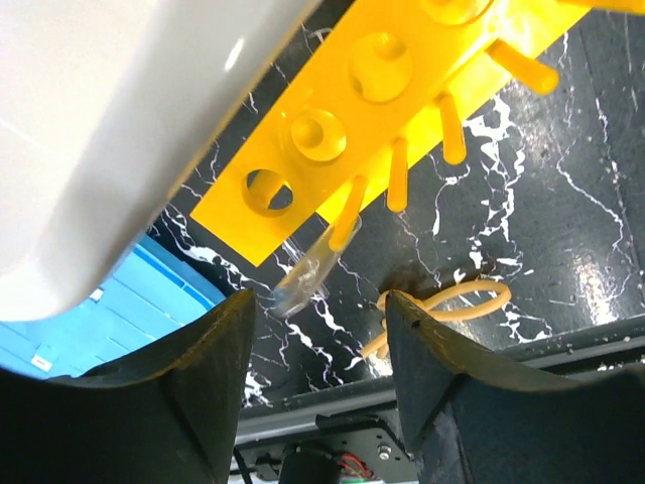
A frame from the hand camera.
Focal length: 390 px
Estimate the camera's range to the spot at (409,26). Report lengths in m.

0.117

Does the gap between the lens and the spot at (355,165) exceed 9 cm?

yep

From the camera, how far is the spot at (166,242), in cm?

30.6

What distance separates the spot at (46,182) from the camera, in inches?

4.4

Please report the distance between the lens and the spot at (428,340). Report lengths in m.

0.094

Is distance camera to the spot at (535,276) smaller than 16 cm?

nope

